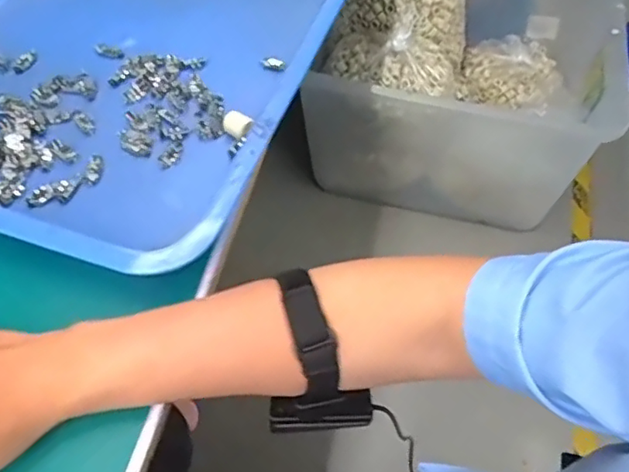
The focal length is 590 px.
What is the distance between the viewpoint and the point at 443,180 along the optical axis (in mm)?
1256

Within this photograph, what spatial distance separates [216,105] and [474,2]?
3.598ft

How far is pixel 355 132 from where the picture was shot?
1170 mm

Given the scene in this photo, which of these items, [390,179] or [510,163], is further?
[390,179]

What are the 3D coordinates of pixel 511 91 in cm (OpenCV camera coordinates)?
(45.1, -33.0, 128.9)

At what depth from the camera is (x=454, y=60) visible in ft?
4.158

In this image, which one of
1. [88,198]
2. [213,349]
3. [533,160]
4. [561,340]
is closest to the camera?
[561,340]

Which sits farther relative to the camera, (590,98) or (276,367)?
(590,98)

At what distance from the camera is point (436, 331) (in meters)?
0.351

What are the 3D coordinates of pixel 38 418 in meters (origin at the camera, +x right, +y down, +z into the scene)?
(-0.151, 0.100, 0.345)

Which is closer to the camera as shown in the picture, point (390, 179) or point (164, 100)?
point (164, 100)

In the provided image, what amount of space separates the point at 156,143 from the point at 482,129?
0.722m

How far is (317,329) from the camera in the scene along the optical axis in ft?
1.152

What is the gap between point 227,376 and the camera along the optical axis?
1.220ft

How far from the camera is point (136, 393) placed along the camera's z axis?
0.367 m

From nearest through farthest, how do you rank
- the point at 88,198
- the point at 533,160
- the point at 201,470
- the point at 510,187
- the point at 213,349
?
the point at 213,349 < the point at 88,198 < the point at 201,470 < the point at 533,160 < the point at 510,187

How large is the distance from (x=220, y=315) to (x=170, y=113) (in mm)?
214

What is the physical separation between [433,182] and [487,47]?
40.8 centimetres

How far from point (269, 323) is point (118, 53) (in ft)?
1.036

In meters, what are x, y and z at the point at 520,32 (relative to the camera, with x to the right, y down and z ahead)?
(0.507, -0.499, 1.375)

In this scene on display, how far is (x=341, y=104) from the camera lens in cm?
110.8

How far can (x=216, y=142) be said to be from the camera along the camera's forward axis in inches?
19.44

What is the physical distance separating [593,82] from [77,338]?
1.152 meters
